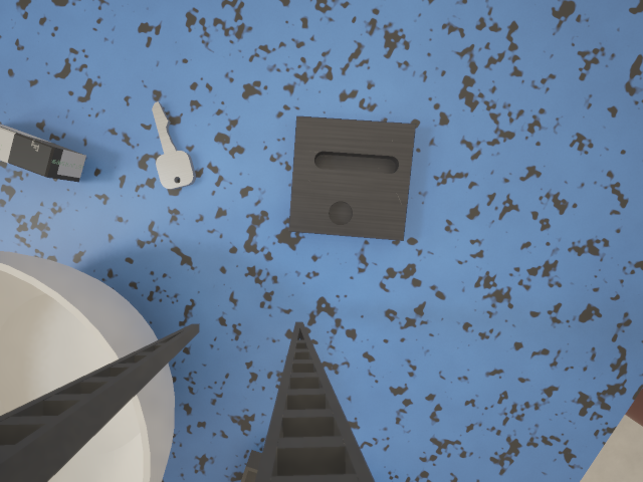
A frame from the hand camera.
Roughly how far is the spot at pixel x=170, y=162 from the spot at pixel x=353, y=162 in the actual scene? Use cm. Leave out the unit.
10.8

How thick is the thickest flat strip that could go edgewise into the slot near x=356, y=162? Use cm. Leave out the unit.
1.0

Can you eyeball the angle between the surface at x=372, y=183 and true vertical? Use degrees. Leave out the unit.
90

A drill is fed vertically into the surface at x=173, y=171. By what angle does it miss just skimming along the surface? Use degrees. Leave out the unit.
89

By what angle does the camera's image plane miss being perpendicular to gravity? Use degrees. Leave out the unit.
5

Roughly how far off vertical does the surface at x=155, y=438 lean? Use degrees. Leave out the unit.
2

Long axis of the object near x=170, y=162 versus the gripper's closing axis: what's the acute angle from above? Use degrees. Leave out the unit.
77

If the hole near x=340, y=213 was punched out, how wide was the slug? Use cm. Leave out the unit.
1.3

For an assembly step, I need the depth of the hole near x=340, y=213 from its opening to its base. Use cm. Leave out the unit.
0.4

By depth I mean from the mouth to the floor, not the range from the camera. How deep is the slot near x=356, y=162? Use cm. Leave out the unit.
0.7

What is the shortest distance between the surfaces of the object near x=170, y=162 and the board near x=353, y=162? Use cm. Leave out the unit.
5.9

